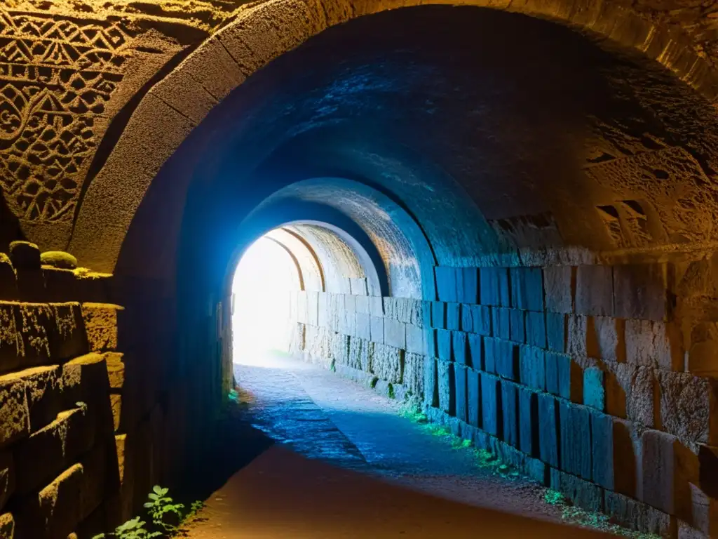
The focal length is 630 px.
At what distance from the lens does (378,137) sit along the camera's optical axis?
6.79m

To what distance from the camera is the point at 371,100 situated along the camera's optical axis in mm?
5562

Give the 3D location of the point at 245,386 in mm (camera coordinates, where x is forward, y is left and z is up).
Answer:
(12234, 2227, -2282)

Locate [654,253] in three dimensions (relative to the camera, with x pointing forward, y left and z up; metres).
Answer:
(4.84, -2.29, 0.12)

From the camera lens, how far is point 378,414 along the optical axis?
990 centimetres

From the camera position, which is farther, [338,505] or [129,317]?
[338,505]

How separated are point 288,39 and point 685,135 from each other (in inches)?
103

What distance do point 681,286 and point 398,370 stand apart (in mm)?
6671

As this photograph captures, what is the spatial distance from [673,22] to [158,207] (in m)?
3.30

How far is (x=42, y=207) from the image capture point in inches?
140

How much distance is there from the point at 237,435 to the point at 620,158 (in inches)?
221

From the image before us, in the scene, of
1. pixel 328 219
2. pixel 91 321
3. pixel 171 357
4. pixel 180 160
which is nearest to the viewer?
pixel 91 321

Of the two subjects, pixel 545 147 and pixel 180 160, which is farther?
pixel 545 147

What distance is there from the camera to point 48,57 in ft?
11.5

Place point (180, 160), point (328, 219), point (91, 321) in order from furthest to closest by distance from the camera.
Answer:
point (328, 219) > point (180, 160) > point (91, 321)

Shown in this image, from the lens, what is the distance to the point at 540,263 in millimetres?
6445

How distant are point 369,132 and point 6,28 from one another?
380 cm

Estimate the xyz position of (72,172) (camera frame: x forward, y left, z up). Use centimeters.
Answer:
(356, 163, 55)

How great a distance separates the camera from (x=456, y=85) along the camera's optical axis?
16.2ft

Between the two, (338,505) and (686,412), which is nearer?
(686,412)

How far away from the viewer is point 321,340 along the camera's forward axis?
15.4 meters

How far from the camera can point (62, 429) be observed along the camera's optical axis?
262 centimetres

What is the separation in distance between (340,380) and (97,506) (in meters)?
10.2
